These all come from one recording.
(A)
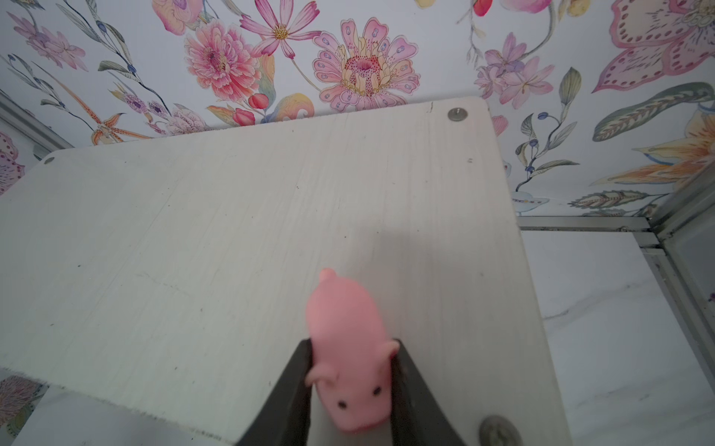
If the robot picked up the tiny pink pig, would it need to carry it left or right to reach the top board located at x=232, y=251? left
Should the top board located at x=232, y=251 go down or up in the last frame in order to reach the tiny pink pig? down
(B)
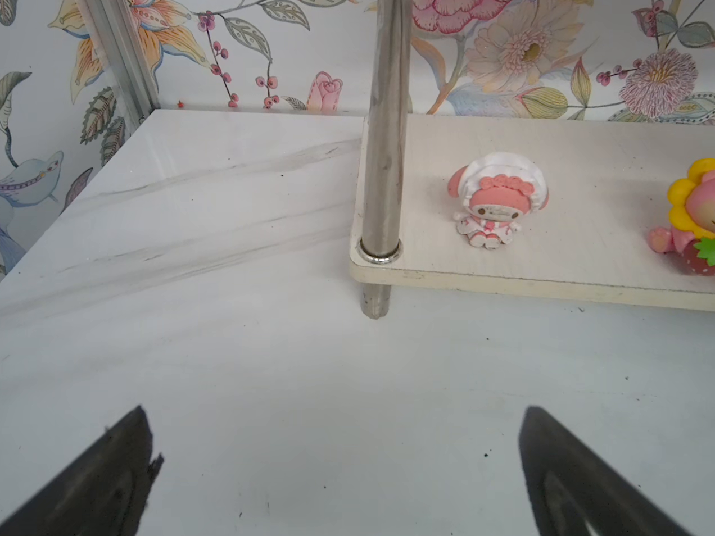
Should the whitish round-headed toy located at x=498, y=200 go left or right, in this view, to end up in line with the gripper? left
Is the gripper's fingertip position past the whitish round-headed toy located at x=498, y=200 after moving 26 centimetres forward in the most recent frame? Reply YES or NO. YES
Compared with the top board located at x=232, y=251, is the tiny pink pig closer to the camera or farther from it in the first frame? closer
